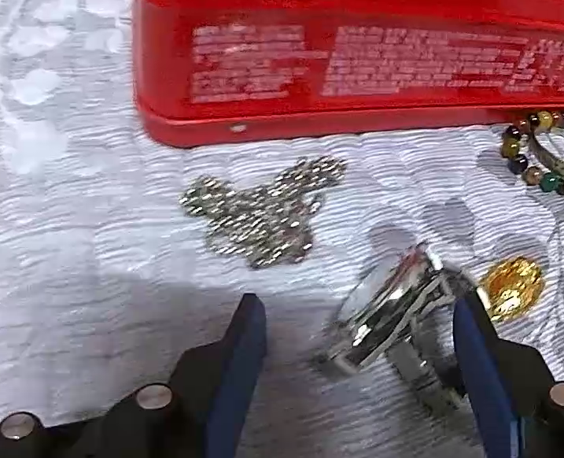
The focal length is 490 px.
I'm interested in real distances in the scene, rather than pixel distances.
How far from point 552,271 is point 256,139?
0.384 feet

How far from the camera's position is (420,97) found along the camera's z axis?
17.0 cm

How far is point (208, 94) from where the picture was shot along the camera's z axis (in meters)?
0.146

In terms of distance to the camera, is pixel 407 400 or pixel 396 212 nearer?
pixel 407 400

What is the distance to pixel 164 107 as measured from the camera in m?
0.148

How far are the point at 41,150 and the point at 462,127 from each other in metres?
0.168

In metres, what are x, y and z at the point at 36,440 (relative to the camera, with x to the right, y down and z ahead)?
(-0.044, 0.037, 0.071)

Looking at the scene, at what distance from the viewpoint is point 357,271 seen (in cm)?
14.5

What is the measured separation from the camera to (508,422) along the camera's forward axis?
0.070 meters

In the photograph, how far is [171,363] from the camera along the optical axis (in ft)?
0.398

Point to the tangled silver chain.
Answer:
(261, 206)

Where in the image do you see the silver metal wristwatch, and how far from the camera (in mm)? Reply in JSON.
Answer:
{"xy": [399, 319], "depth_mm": 123}

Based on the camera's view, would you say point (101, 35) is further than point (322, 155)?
Yes

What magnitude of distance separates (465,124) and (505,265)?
2.85 inches

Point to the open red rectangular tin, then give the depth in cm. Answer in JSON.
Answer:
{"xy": [359, 59], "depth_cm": 14.8}

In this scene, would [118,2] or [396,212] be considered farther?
[118,2]

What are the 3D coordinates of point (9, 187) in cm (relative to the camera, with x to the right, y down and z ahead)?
(-9.1, -1.1, 14.2)

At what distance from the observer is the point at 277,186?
0.158 m

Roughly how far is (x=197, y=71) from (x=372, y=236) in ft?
0.247

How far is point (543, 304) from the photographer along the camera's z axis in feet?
0.480
